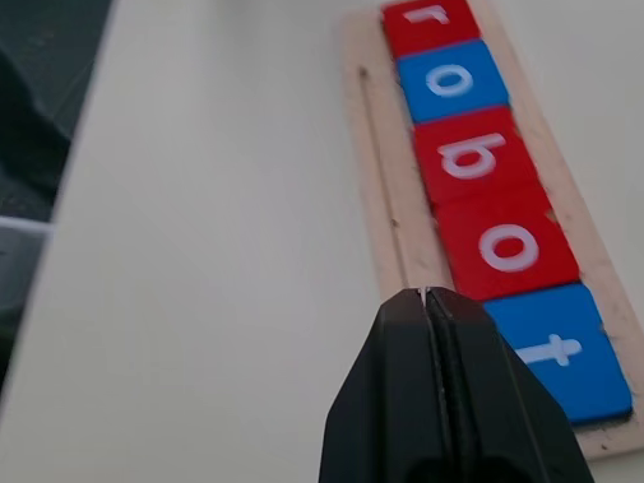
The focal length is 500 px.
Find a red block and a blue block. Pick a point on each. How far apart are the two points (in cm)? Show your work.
Red block: pixel (438, 19), depth ≈ 17.0 cm
Blue block: pixel (551, 325), depth ≈ 11.3 cm
Offset across the image ≈ 9.8 cm
Depth offset = 17.0 - 11.3 = 5.7 cm
Straight-line distance = sqrt(offset across the image^2 + depth offset^2) = sqrt(9.8^2 + 5.7^2) = 11.3 cm
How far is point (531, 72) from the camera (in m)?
0.171
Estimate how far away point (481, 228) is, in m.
0.129
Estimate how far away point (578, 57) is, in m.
0.171
